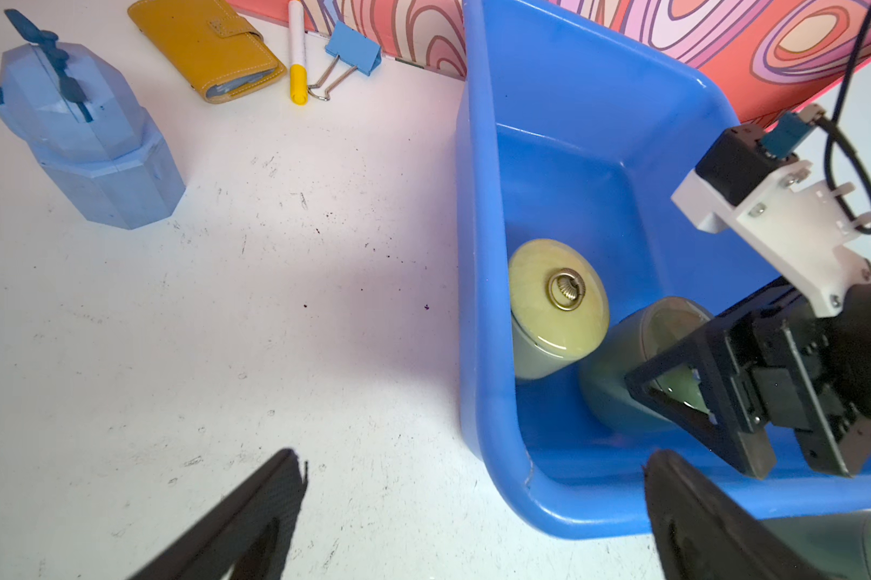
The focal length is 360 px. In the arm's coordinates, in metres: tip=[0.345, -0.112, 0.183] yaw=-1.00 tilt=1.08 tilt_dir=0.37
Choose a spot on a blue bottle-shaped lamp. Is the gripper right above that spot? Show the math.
Blue bottle-shaped lamp: at (62, 99)
Going straight down, the gripper lands at: (377, 495)
Error right in the picture ≈ -0.189 m
Error up in the picture ≈ 0.152 m
Picture right, in the arm's axes = (cos(yaw), sin(yaw)) = (cos(-1.00), sin(-1.00)) = (0.540, -0.841)
Picture up, in the arm's axes = (-sin(yaw), cos(yaw)) = (0.841, 0.540)
Move = error right × picture right + error up × picture up = -0.189 × (0.540, -0.841) + 0.152 × (0.841, 0.540) = (0.026, 0.241) m
Target = tip + move = (0.345, -0.112) + (0.026, 0.241) = (0.371, 0.129) m
Distance to move = √(0.026² + 0.241²) = 0.242 m
Lined up (within 0.02 m)? 0.242 ≥ 0.02, so no
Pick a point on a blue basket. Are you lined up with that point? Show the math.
Blue basket: at (587, 123)
Going straight down, the gripper lands at: (377, 495)
Error right in the picture ≈ 0.191 m
Error up in the picture ≈ 0.361 m
Picture right, in the arm's axes = (cos(yaw), sin(yaw)) = (cos(-1.00), sin(-1.00)) = (0.540, -0.841)
Picture up, in the arm's axes = (-sin(yaw), cos(yaw)) = (0.841, 0.540)
Move = error right × picture right + error up × picture up = 0.191 × (0.540, -0.841) + 0.361 × (0.841, 0.540) = (0.407, 0.034) m
Target = tip + move = (0.345, -0.112) + (0.407, 0.034) = (0.752, -0.078) m
Distance to move = √(0.407² + 0.034²) = 0.408 m
Lined up (within 0.02 m)? 0.408 ≥ 0.02, so no
